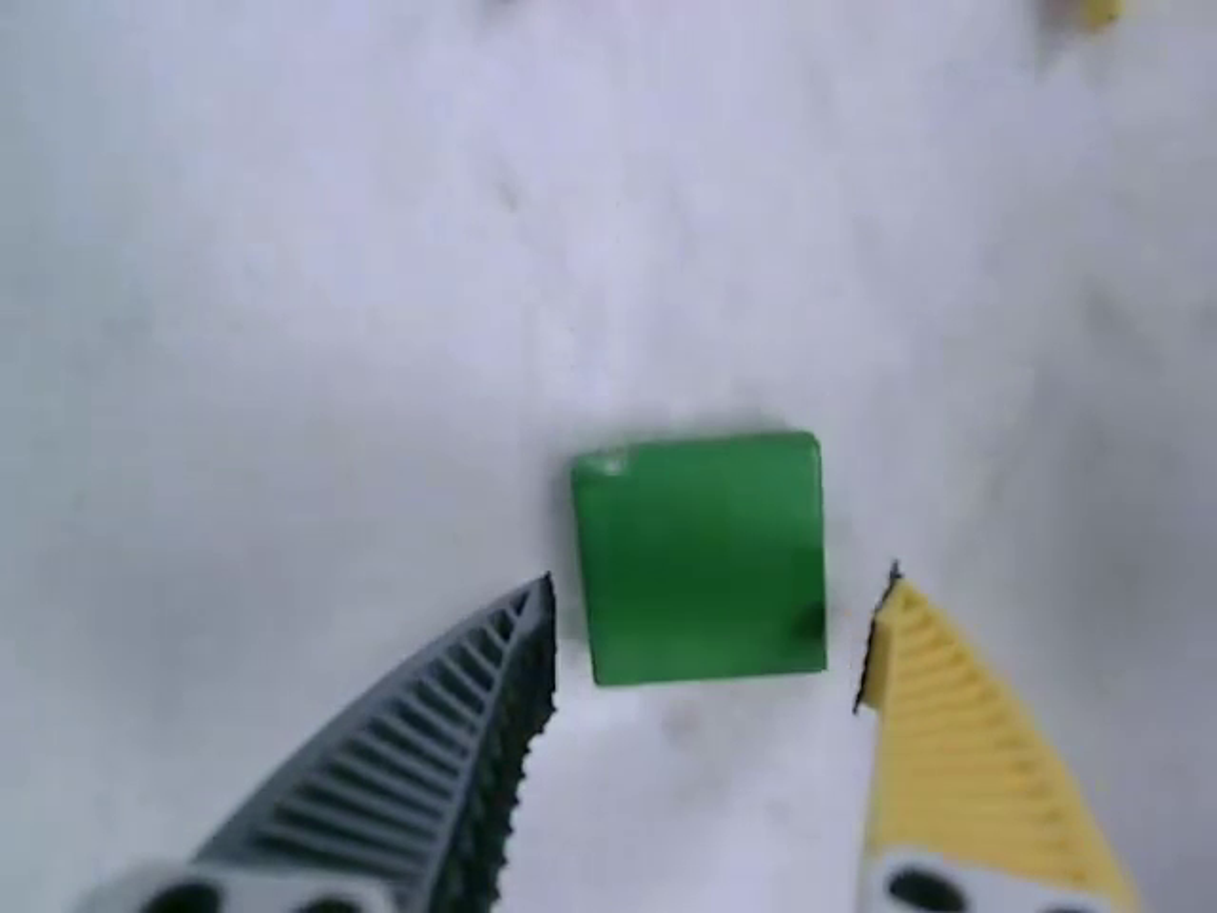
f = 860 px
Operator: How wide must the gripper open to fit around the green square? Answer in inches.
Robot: About 1.4 inches
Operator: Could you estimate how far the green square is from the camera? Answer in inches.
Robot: About 4.9 inches
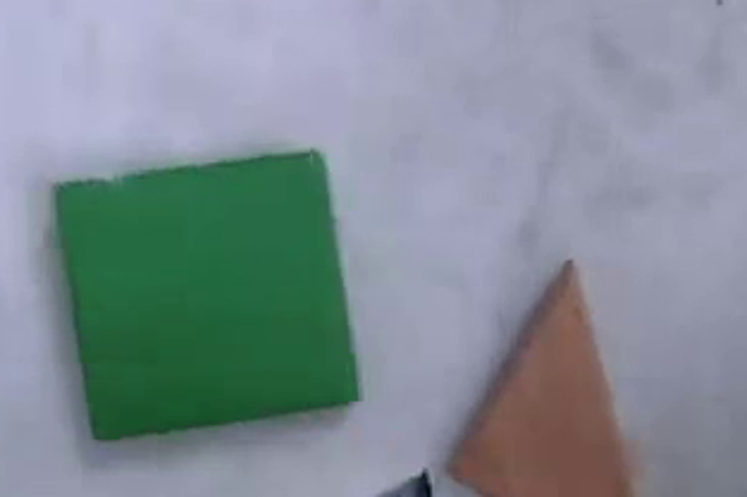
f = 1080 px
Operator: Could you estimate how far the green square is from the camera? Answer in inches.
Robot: About 5.5 inches
